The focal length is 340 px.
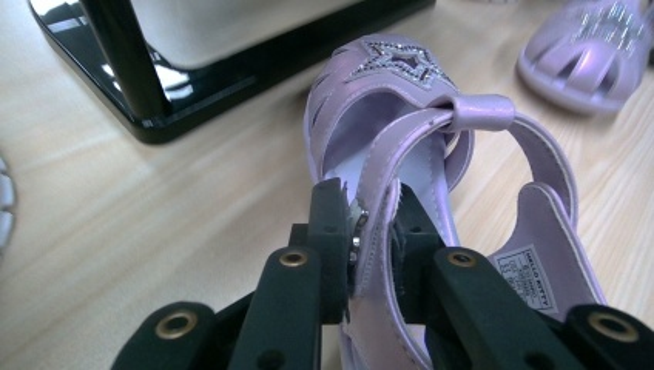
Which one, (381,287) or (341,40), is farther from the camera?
(341,40)

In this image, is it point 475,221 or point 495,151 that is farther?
point 495,151

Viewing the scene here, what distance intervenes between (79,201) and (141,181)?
2.5 cm

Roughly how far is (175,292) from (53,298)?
4.2 cm

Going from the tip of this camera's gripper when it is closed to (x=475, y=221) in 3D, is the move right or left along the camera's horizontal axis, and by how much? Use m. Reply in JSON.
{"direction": "right", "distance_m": 0.064}

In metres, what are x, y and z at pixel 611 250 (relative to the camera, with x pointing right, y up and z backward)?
(0.142, -0.033, -0.166)

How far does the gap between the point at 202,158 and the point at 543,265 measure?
0.148 meters

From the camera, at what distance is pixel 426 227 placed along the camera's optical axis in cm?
8.0

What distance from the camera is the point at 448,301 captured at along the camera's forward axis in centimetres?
6.4

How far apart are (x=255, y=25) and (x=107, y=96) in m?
0.113

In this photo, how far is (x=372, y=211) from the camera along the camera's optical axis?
8.4 centimetres

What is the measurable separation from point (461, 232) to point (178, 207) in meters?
0.133

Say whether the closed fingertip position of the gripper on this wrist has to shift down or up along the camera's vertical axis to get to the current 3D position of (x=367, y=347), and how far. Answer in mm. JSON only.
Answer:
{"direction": "down", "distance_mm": 34}

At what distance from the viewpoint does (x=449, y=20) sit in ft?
0.907

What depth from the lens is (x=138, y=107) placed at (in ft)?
0.499

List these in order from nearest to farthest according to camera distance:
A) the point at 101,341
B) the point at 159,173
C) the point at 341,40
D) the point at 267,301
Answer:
the point at 267,301 → the point at 101,341 → the point at 159,173 → the point at 341,40

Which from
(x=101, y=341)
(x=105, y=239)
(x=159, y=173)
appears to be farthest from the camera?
(x=159, y=173)

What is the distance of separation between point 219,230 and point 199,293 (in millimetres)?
28

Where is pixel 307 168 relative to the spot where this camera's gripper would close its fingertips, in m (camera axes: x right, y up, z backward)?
(-0.020, 0.016, -0.058)

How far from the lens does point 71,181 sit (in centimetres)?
15.0

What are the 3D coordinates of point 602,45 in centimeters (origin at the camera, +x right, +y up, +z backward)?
(16.8, 8.5, -20.3)

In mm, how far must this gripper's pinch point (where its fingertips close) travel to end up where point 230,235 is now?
62

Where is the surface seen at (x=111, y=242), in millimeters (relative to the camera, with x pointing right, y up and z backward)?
(-89, -24, -137)

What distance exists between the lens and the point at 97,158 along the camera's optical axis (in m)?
0.158

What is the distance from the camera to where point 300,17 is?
247 millimetres

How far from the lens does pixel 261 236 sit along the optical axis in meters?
0.147

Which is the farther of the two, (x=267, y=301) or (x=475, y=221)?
(x=475, y=221)
